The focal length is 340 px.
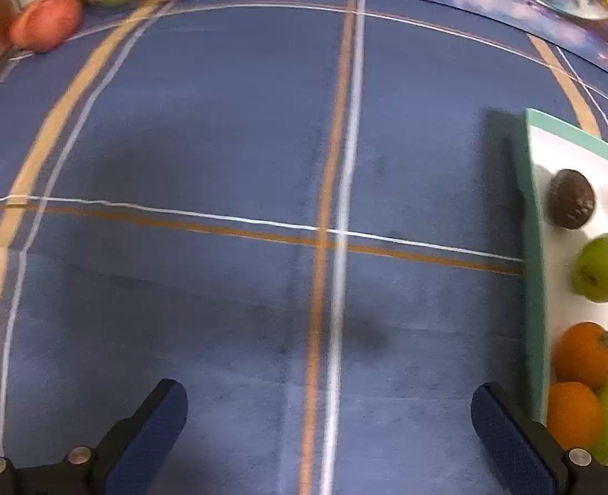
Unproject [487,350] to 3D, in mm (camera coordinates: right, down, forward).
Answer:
(91, 50, 146)

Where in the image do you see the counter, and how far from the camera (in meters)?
(221, 157), 0.190 meters

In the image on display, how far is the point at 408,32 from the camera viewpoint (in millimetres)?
243

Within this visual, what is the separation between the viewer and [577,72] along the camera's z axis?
0.246 metres

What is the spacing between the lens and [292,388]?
142mm

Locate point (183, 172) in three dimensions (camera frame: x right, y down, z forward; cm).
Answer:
(-6.9, -4.4, 18.6)

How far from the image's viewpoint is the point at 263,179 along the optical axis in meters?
0.183

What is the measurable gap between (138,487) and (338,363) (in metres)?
0.102

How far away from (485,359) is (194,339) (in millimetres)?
141

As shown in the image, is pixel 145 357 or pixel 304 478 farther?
pixel 145 357

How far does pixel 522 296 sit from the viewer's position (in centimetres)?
15.7

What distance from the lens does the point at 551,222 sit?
0.172 metres

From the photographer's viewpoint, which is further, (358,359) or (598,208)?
(598,208)

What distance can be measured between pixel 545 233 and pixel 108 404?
0.852ft

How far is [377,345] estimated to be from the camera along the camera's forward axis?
149 mm

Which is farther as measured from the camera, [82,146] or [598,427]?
[82,146]

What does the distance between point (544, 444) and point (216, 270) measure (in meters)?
0.151

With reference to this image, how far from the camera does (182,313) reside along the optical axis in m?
0.155

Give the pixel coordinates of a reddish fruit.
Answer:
(45, 22)
